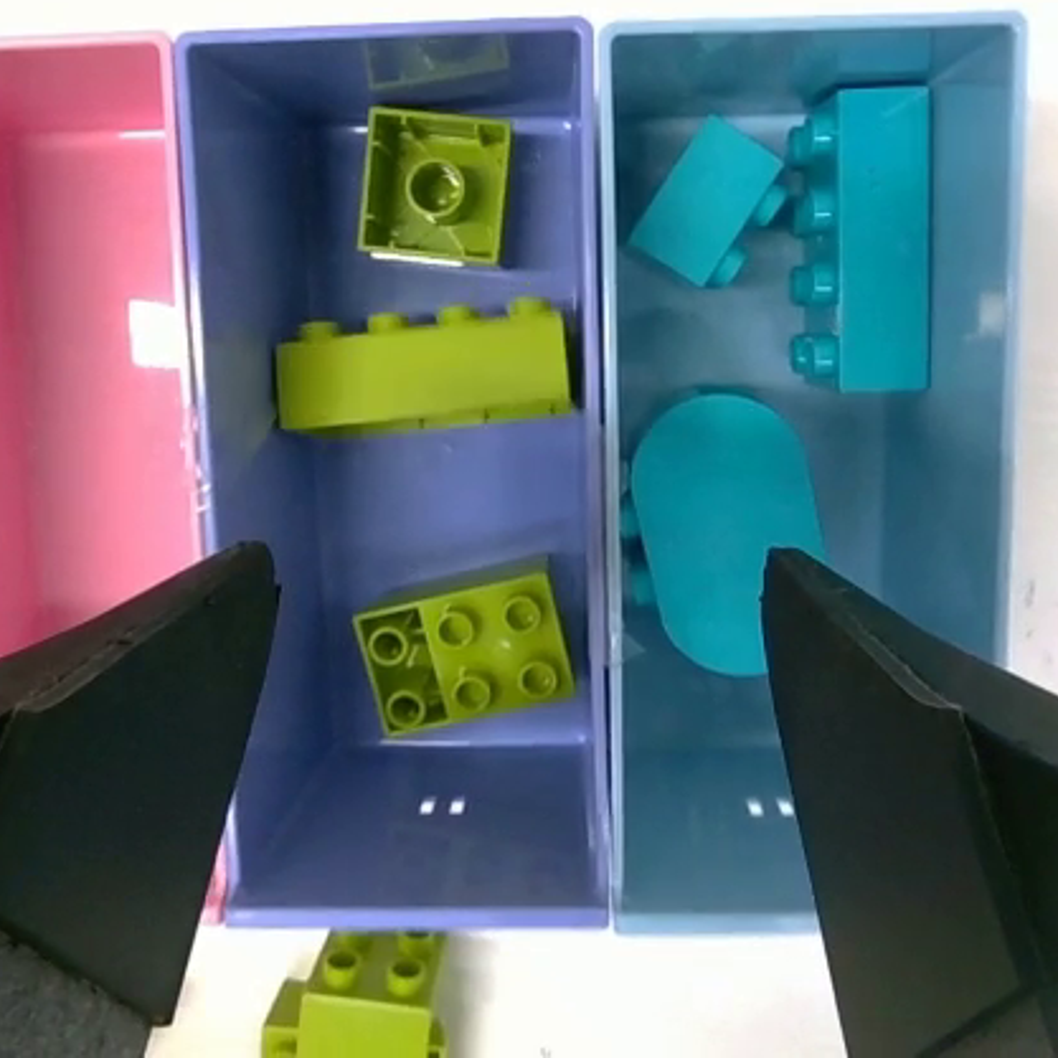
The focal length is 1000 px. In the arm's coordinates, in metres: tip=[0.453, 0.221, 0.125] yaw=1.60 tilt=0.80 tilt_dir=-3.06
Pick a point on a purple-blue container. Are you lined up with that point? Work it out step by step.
Purple-blue container: pixel (470, 823)
Spot straight below the gripper: (554, 490)
Offset right in the picture ≈ -0.017 m
Offset up in the picture ≈ -0.070 m
Picture right, in the arm's axes = (cos(yaw), sin(yaw)) = (cos(1.60), sin(1.60)) = (-0.029, 1.000)
Picture up, in the arm's axes = (-sin(yaw), cos(yaw)) = (-1.000, -0.029)
Move = offset right × picture right + offset up × picture up = -0.017 × (-0.029, 1.000) + (-0.070) × (-1.000, -0.029) = (0.070, -0.015) m
Target = tip + move = (0.453, 0.221) + (0.070, -0.015) = (0.523, 0.206) m
Distance to move = √(0.070² + (-0.015)²) = 0.072 m
Lined up (within 0.02 m)? 0.072 ≥ 0.02, so no
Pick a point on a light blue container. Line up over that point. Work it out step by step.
Light blue container: pixel (912, 468)
Spot straight below the gripper: (554, 490)
Offset right in the picture ≈ 0.082 m
Offset up in the picture ≈ 0.009 m
Picture right, in the arm's axes = (cos(yaw), sin(yaw)) = (cos(1.60), sin(1.60)) = (-0.029, 1.000)
Picture up, in the arm's axes = (-sin(yaw), cos(yaw)) = (-1.000, -0.029)
Move = offset right × picture right + offset up × picture up = 0.082 × (-0.029, 1.000) + 0.009 × (-1.000, -0.029) = (-0.011, 0.082) m
Target = tip + move = (0.453, 0.221) + (-0.011, 0.082) = (0.442, 0.303) m
Distance to move = √((-0.011)² + 0.082²) = 0.083 m
Already lined up (within 0.02 m)? 0.083 ≥ 0.02, so no
